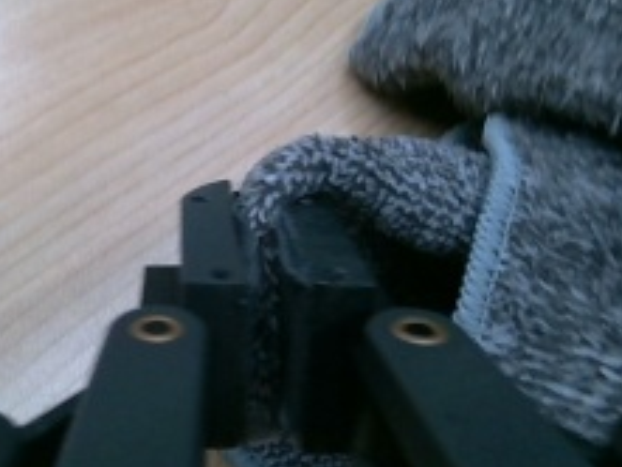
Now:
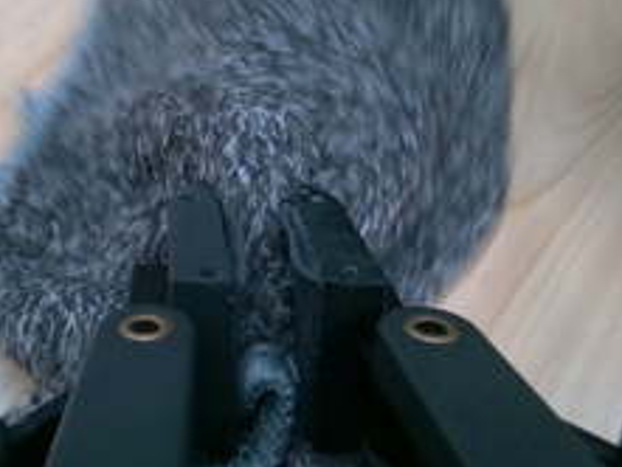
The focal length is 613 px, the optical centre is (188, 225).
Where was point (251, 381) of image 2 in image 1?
moved
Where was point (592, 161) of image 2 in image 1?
out of view
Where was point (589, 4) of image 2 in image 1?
out of view
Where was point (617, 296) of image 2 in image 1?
out of view
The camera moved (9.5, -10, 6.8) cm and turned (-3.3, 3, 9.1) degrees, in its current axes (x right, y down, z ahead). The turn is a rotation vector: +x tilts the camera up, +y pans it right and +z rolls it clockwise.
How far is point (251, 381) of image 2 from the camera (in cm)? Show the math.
Match in image 1: it moved, so can't triangulate
Depth ≈ 8.8 cm
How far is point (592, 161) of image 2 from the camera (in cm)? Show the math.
Match in image 1: out of view, so can't triangulate
Depth ≈ 15.9 cm
